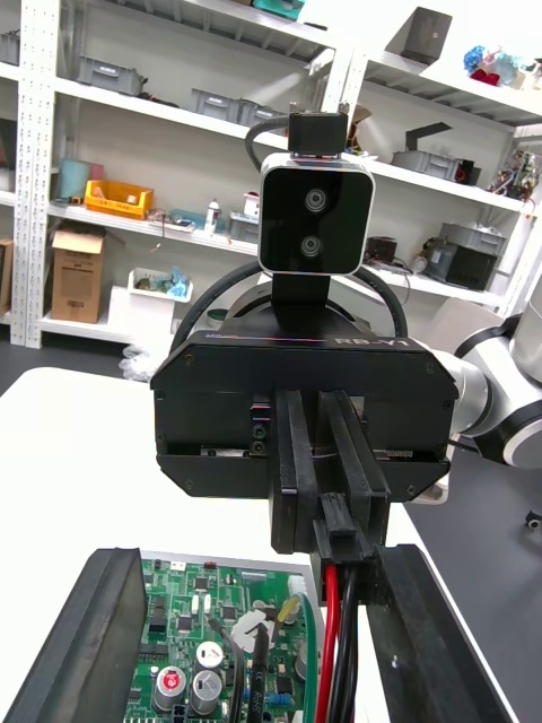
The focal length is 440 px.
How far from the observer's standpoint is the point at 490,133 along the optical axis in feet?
8.748

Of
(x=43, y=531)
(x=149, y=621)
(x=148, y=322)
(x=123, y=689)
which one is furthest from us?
(x=148, y=322)

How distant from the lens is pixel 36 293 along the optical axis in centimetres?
235.4

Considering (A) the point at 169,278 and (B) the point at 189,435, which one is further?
(A) the point at 169,278

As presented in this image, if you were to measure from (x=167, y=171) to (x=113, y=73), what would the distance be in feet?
1.873

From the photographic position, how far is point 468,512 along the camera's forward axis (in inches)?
78.14

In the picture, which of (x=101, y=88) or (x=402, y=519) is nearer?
(x=402, y=519)

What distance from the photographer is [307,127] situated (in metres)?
0.169

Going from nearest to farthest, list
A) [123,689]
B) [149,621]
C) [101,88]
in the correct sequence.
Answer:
1. [123,689]
2. [149,621]
3. [101,88]

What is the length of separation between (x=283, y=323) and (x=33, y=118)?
2444mm

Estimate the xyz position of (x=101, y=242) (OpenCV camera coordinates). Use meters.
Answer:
(-0.888, -0.629, 2.358)

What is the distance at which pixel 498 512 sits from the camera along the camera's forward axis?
80.35 inches

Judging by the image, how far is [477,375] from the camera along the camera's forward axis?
383 mm

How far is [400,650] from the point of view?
97 mm

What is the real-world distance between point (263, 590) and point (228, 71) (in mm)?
2628

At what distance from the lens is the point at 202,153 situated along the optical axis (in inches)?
99.40

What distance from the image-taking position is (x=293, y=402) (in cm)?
16.3

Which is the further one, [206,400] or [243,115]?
[243,115]

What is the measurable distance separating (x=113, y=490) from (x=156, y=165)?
2.340 metres

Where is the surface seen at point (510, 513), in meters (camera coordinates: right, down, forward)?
(1.140, 0.720, 2.055)

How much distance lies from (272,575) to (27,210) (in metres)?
2.372

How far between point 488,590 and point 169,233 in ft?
6.967

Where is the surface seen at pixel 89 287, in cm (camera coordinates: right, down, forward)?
(-97.4, -39.8, 242.3)
